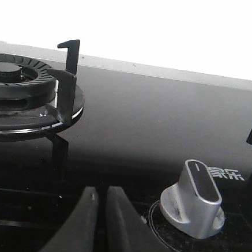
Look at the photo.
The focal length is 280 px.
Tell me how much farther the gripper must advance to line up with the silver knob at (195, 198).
0.04 meters
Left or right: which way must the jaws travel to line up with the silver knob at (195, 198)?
right
